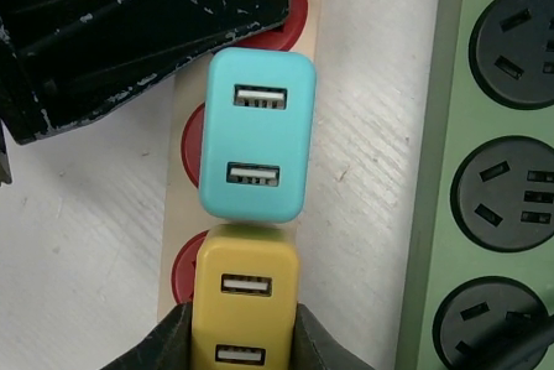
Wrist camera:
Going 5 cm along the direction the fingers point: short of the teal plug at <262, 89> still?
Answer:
No.
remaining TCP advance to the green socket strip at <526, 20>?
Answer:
About 7 cm.
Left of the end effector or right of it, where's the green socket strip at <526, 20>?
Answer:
Right.
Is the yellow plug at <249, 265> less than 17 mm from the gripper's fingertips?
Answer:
No.
